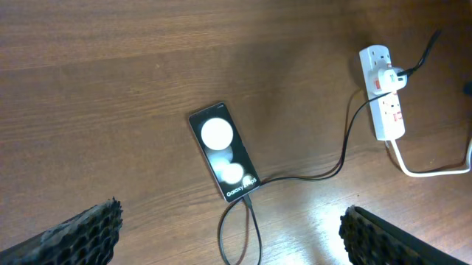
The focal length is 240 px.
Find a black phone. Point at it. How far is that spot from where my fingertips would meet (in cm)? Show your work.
Where the fingertips would meet: at (233, 217), depth ≈ 9.5 cm
Black phone: at (212, 124), depth ≈ 41.4 cm
Ahead = object depth - fingertip depth = 41.4 - 9.5 = 31.9 cm
Right of the fingertips ≈ -4.1 cm
Down from the fingertips ≈ -4.8 cm
Distance = √(ahead² + right² + down²) = √(31.9² + (-4.1)² + (-4.8)²) = 32.5 cm
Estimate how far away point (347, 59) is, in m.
0.52
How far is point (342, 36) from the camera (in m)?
0.52
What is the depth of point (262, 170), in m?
0.45
